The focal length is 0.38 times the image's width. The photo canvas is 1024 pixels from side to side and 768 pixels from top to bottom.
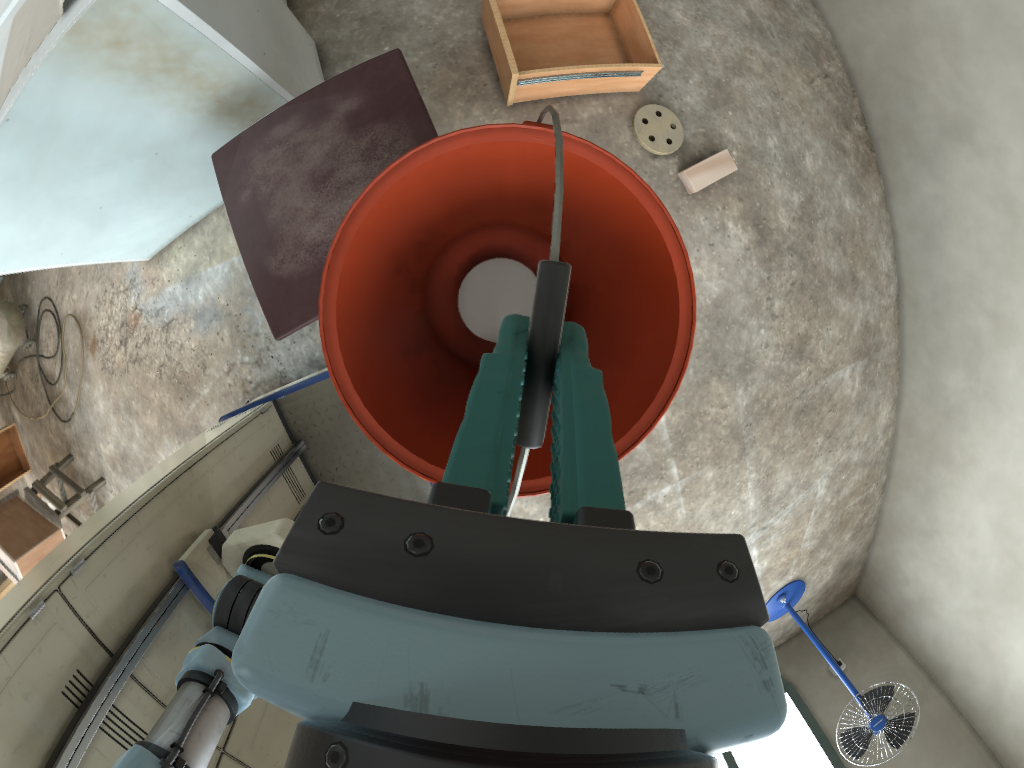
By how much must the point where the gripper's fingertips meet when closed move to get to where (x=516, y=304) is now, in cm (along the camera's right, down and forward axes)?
(-0.7, -7.9, 31.6)

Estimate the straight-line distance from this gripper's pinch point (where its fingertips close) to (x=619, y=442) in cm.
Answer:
17.0

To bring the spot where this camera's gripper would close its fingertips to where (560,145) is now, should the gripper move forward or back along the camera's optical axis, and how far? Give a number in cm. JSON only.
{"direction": "back", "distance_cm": 1.9}

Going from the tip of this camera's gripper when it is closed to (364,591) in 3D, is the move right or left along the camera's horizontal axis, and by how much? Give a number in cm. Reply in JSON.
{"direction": "left", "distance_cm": 3.4}

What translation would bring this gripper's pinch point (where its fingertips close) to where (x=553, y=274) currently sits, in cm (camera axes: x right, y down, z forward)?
(0.1, -1.7, -3.6)

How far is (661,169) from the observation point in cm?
100.3

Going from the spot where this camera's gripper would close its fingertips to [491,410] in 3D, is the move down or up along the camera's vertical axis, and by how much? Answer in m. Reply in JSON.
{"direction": "down", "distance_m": 0.028}

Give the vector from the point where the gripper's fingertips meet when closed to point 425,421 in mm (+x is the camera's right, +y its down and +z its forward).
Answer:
(-91, 55, 182)

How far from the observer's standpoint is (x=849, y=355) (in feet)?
4.041

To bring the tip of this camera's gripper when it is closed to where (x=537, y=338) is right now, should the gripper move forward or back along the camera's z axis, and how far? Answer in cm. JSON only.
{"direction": "back", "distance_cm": 2.9}

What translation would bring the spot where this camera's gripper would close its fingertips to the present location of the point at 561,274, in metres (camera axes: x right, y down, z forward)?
(0.004, -0.017, -0.036)

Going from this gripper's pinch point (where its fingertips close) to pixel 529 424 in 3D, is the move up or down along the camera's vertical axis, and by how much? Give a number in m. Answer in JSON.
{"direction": "down", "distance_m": 0.035}

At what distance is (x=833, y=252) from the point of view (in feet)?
3.626

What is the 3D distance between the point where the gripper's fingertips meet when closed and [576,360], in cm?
3.8

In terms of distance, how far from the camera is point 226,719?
0.225 m

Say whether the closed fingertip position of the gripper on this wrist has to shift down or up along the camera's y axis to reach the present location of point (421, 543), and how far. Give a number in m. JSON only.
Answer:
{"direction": "down", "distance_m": 0.045}

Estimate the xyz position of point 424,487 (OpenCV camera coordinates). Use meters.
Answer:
(-0.243, 0.288, 1.048)

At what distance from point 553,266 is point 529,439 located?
2.51 inches
